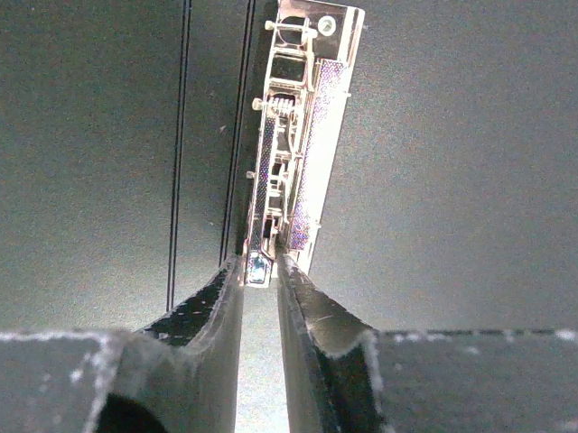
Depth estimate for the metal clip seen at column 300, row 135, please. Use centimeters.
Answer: 13.8 centimeters
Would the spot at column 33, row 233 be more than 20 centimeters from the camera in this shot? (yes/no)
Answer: No
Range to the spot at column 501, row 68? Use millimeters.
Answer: 141 millimeters
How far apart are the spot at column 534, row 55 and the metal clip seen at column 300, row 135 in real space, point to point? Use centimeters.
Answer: 8.6 centimeters
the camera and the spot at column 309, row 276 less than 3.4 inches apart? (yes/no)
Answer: No
